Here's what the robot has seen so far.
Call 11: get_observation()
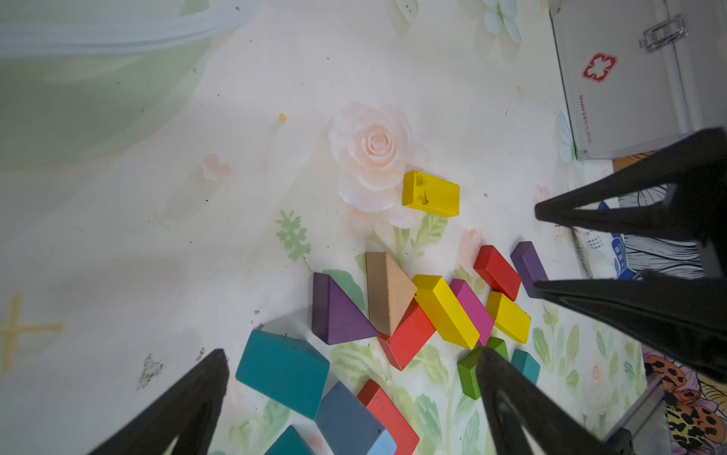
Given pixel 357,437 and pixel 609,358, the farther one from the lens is pixel 609,358.
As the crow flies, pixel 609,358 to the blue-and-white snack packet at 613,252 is 17.5 cm.
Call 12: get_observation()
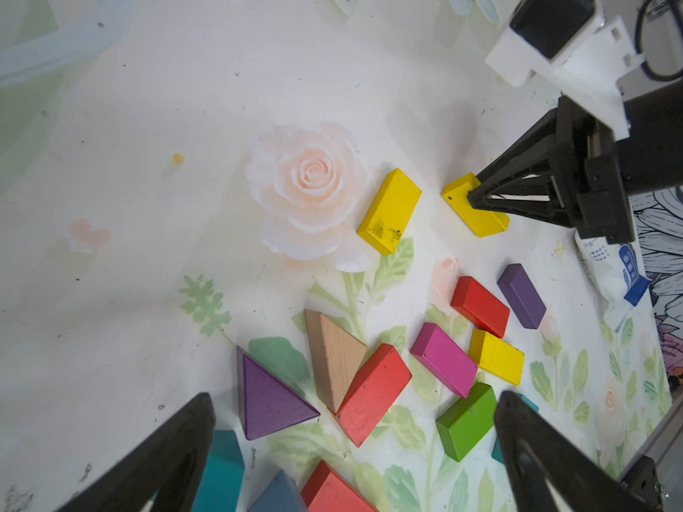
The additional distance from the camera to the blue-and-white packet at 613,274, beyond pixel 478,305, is 8.4 cm.
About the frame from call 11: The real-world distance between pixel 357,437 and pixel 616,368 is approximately 52.7 cm.
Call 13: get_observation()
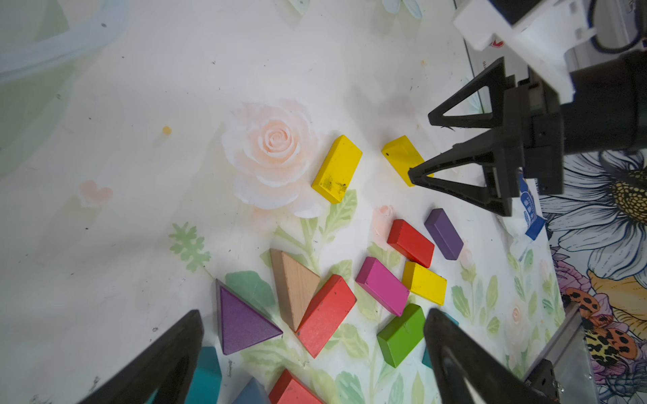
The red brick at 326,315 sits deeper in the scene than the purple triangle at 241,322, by 4.6 cm.
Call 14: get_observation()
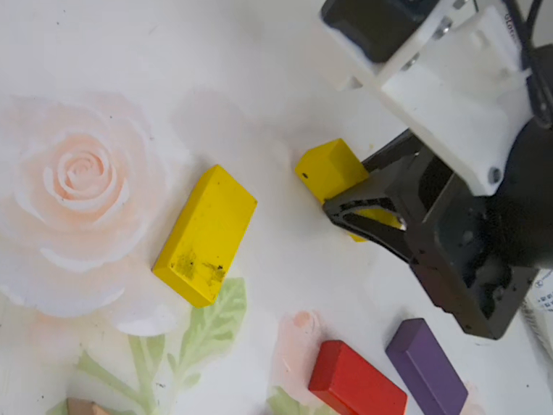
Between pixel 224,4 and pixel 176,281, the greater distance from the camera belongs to pixel 224,4.
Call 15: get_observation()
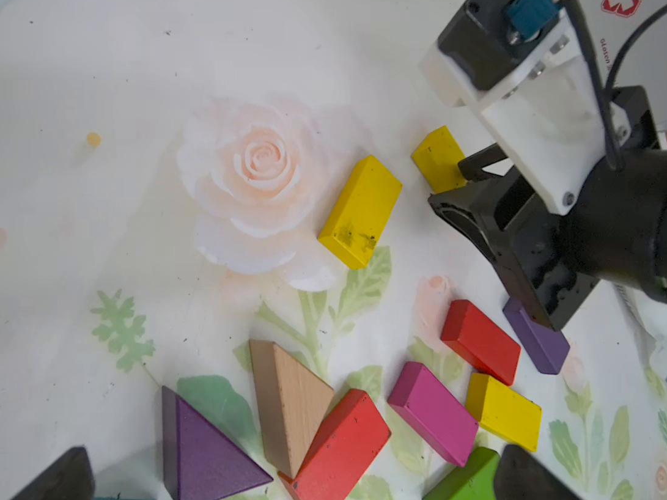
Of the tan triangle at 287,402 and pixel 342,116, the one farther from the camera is pixel 342,116.
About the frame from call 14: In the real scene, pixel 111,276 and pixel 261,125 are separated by 13.1 cm, point to point.
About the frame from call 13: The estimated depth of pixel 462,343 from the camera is 7.5 cm.
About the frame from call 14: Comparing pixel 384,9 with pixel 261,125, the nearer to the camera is pixel 384,9.
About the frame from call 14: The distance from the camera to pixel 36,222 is 19.3 cm.
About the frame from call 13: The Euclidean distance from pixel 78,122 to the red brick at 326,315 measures 22.4 cm.
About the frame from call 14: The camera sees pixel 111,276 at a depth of 21.0 cm.
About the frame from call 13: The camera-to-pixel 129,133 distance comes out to 16.1 cm.
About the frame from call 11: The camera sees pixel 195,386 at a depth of 7.7 cm.
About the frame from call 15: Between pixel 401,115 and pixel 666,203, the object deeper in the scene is pixel 401,115.
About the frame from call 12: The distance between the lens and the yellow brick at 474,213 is 26.8 cm.
